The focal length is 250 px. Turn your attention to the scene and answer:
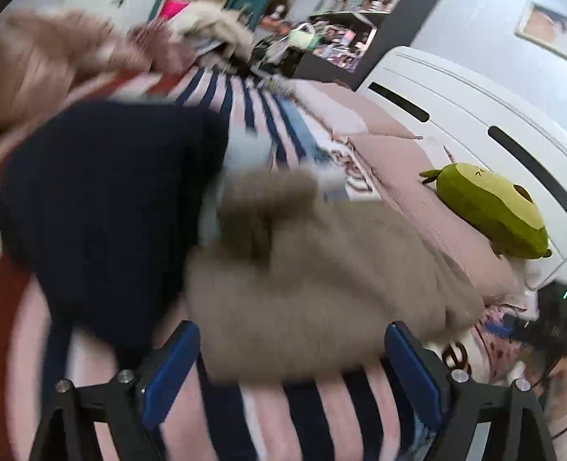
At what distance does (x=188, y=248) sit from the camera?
0.218 metres

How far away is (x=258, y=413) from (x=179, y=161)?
0.652 ft

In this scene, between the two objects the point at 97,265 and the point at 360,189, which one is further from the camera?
the point at 360,189

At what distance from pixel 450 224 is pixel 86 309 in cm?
61.5

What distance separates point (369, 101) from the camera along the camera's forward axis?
1099 mm

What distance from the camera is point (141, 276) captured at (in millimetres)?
148

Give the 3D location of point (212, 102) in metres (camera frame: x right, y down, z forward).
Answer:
(-0.217, -0.392, 0.676)

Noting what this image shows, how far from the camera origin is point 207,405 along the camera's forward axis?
0.491 feet

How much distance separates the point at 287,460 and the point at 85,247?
0.704 ft

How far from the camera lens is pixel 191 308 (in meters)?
0.186

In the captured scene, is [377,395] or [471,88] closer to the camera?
[377,395]

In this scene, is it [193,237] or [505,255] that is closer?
[193,237]

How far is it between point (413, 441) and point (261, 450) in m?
0.164

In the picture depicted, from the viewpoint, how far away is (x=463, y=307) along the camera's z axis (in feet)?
0.935

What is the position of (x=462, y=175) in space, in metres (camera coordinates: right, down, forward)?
(0.442, -0.149, 0.507)

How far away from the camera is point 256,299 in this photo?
204 millimetres

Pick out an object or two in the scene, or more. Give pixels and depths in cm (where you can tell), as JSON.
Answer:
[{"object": "white headboard", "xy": [500, 131]}, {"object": "pink pillow", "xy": [397, 156], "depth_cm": 68.5}, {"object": "striped bedspread", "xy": [252, 107], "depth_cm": 77.0}, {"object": "green avocado plush toy", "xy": [495, 210], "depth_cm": 43.6}]

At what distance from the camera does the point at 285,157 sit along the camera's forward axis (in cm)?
55.0
